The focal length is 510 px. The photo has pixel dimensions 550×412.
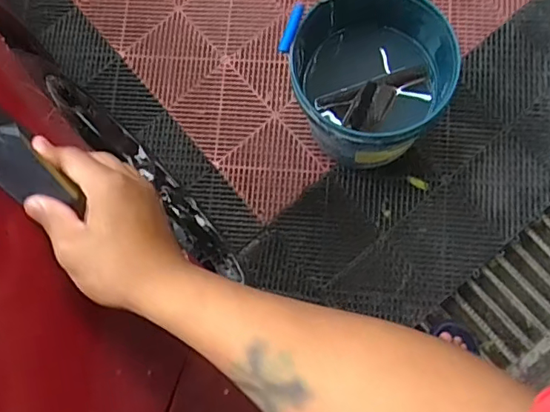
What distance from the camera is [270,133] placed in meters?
1.309

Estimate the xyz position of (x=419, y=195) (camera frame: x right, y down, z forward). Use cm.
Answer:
(35.3, -2.6, 124.3)

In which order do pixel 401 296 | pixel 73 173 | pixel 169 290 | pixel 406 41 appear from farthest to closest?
pixel 401 296, pixel 406 41, pixel 73 173, pixel 169 290

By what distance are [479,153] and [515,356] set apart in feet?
1.609

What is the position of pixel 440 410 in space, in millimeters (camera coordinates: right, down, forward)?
(85, 105, 262)

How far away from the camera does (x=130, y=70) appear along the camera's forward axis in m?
1.382

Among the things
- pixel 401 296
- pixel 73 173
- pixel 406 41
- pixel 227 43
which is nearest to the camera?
pixel 73 173

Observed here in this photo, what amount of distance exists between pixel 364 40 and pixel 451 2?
0.506 m

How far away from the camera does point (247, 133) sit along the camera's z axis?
4.305 feet

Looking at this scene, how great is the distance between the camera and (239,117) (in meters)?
1.321

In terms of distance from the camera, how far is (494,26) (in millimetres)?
1336

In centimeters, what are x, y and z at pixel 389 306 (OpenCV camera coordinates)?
(26.7, 23.4, 119.2)

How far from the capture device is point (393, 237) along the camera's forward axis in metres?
1.230

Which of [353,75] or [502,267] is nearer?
[353,75]

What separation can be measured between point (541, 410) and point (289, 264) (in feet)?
3.276

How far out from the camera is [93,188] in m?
0.378

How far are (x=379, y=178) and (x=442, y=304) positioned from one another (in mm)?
335

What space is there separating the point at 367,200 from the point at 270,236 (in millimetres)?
253

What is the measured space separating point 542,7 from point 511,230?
614mm

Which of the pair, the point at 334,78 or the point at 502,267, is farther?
the point at 502,267

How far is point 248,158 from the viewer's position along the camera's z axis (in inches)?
50.98

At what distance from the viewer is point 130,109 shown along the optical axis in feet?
4.454
